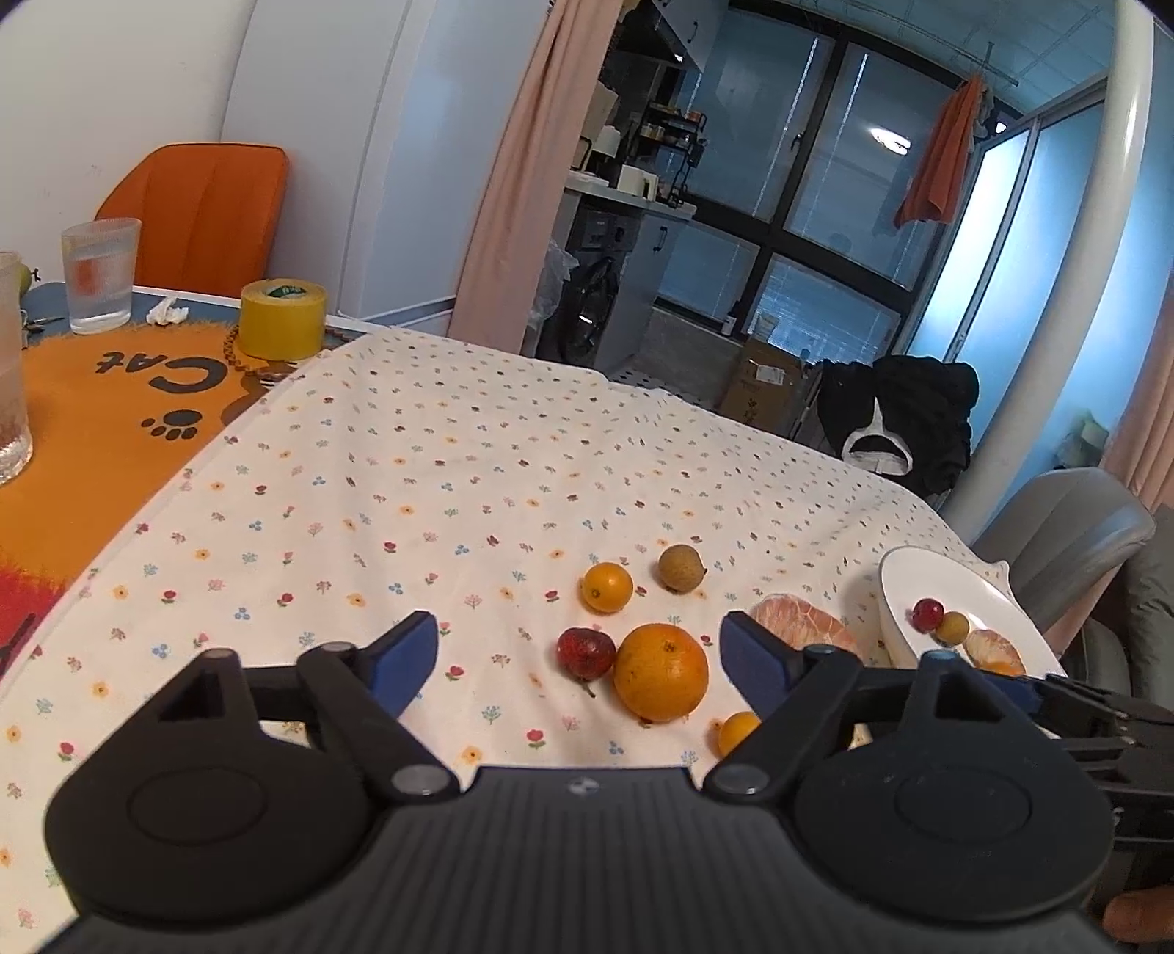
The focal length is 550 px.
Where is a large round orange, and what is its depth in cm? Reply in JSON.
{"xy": [662, 667], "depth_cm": 21.6}
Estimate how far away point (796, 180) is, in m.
2.287
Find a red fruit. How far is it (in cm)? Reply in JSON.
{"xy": [585, 650], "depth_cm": 22.8}
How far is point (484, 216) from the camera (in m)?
1.069
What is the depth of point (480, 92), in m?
0.833
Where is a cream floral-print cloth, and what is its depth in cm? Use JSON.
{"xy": [458, 481], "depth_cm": 32.8}
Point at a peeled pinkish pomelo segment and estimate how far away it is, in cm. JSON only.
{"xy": [800, 624], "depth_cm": 28.9}
